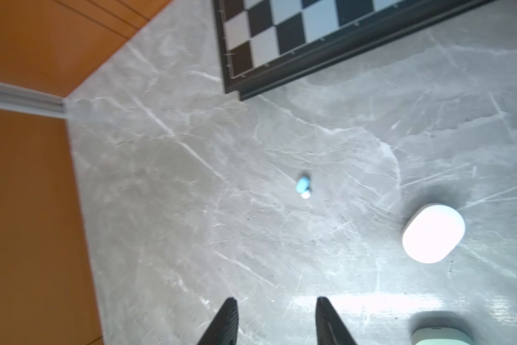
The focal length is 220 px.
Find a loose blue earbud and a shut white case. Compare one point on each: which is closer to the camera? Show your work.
Loose blue earbud: pixel (303, 185), depth ≈ 28.1 cm
Shut white case: pixel (434, 232), depth ≈ 21.0 cm
Compare the depths: 21.0 < 28.1
Closer to the camera: shut white case
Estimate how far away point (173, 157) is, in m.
0.41
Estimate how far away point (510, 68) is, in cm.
19.9
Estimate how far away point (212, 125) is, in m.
0.36
